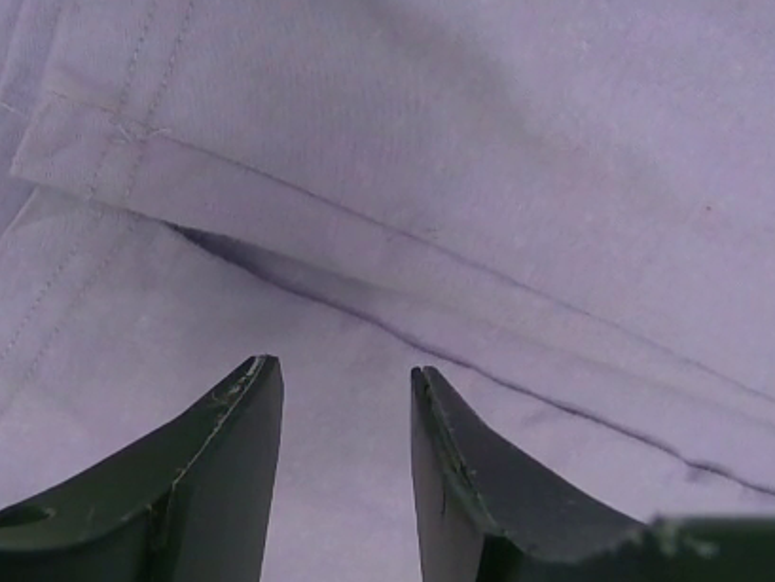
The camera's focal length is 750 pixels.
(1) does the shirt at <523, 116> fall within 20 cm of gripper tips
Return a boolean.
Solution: True
